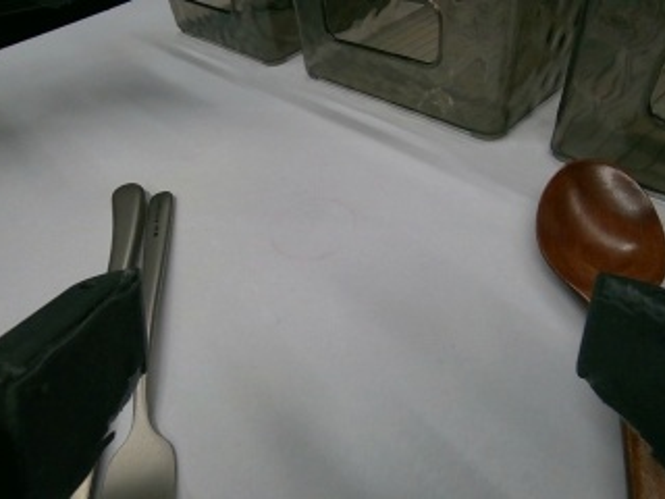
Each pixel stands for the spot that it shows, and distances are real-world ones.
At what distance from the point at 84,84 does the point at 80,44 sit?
4.22 inches

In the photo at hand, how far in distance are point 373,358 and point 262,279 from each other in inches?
2.32

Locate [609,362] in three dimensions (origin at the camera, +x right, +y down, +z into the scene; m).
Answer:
(0.047, 0.019, 0.078)

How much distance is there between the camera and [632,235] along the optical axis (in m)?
0.159

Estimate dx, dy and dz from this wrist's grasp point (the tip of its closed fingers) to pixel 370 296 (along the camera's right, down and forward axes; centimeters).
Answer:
(1.0, 1.1, 6.0)

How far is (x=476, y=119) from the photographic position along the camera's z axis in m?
0.226

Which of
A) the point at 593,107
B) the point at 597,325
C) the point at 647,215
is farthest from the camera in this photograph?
the point at 593,107

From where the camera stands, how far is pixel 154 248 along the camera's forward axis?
8.03 inches

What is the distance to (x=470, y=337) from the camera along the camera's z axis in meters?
0.154

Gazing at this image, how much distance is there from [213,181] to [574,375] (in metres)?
0.186

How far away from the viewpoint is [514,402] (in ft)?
0.450

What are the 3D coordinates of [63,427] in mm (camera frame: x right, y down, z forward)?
(-36, 24, 59)

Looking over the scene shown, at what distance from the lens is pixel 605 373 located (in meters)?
0.080

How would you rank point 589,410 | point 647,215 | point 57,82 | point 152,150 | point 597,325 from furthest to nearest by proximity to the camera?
point 57,82
point 152,150
point 647,215
point 589,410
point 597,325

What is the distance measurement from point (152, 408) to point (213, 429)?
0.025 meters

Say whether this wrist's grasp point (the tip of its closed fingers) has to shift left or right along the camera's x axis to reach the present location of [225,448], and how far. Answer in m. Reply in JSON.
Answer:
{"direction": "left", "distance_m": 0.038}

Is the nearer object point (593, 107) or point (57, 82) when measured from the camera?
point (593, 107)

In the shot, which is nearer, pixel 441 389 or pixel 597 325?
pixel 597 325

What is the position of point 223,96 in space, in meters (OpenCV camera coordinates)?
(-0.076, -0.105, 0.309)

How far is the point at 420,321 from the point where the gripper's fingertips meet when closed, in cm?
5.9

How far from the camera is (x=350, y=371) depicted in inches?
6.01

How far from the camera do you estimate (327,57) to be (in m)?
0.282

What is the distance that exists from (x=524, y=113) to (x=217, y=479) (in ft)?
0.705

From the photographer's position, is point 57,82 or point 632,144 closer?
point 632,144

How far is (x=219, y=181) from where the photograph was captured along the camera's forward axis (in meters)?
0.239

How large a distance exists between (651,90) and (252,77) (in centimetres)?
24.1

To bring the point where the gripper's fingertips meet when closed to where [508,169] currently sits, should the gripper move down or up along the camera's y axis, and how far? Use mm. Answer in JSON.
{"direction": "up", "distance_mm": 43}
